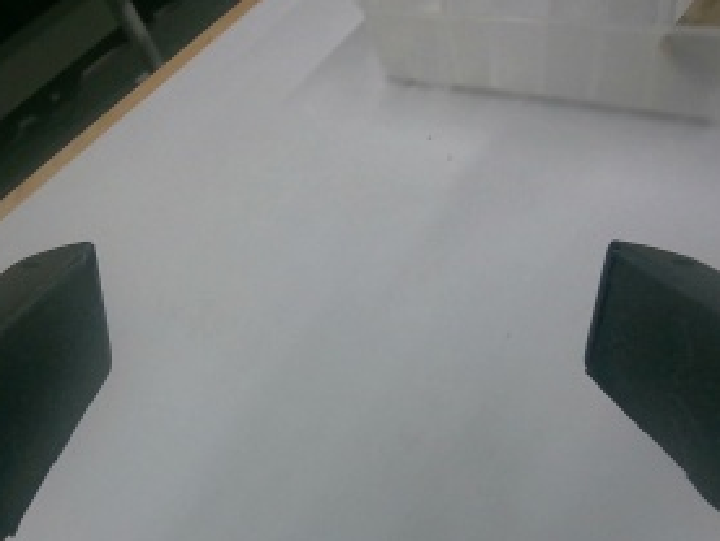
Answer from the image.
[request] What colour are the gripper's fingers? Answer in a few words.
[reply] Dark grey, nearly black
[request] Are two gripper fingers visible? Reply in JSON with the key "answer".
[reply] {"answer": "yes"}
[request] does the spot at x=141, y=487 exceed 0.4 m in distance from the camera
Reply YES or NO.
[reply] NO
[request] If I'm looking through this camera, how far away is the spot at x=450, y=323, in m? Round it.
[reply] 0.23 m
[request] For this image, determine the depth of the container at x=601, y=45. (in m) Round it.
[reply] 0.26 m
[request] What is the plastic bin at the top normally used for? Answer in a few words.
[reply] Storing or holding things
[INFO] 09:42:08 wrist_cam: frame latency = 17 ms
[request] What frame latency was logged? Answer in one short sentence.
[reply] The logged frame latency was 17 ms.
